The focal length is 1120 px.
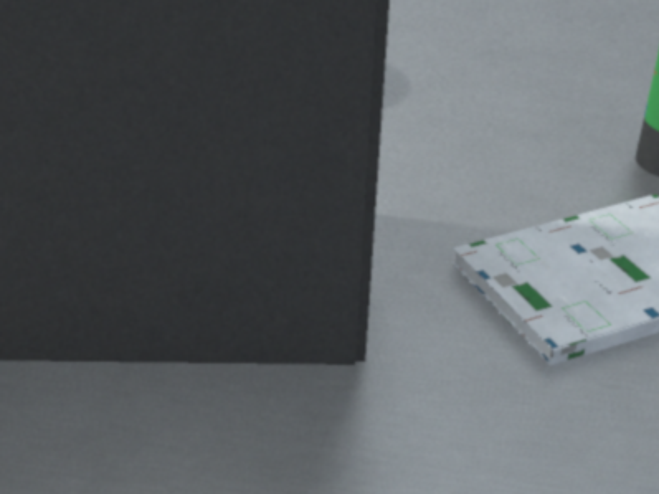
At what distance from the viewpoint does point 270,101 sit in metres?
0.636

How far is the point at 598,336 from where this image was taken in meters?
0.767

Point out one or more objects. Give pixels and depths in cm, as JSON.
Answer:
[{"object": "book", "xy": [608, 276], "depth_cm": 82.0}]

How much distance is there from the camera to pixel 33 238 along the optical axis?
0.684m

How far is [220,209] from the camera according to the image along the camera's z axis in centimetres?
67.7

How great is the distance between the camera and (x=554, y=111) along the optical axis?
3.433 ft

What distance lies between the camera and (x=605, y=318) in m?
0.782

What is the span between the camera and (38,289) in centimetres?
70.8
